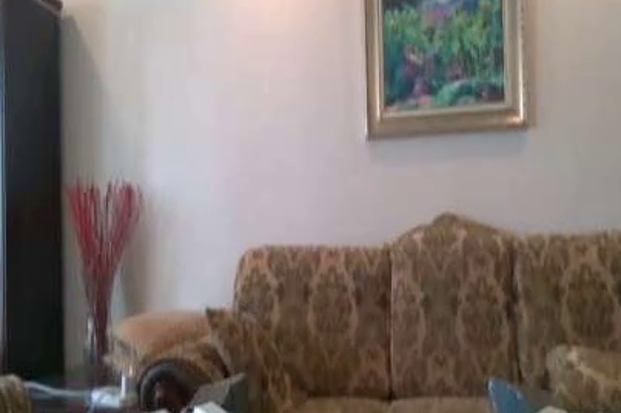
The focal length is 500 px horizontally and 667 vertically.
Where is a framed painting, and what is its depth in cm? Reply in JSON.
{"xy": [446, 56], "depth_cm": 259.7}
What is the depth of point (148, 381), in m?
1.816
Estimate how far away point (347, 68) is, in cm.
268.3
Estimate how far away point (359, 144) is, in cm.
267.0
